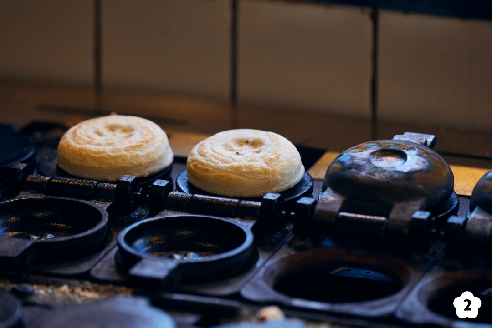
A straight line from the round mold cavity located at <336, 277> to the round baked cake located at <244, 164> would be 9 cm long.
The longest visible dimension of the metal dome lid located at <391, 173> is 8 cm.
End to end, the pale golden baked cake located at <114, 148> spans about 8 cm.
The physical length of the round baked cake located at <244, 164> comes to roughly 8 cm.
